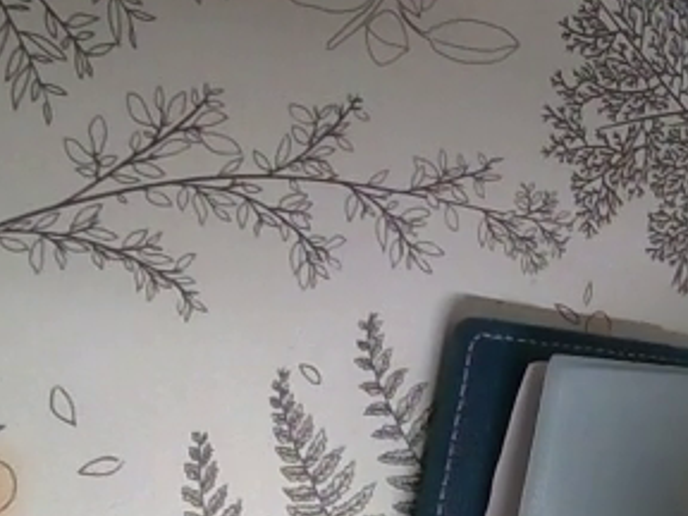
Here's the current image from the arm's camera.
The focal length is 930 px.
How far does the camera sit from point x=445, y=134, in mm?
178
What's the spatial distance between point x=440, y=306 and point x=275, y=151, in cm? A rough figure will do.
5
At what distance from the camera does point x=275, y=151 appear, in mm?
163
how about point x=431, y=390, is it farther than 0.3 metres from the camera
No.
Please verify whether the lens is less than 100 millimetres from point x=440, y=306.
No.
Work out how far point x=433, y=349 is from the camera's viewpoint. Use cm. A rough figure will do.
18
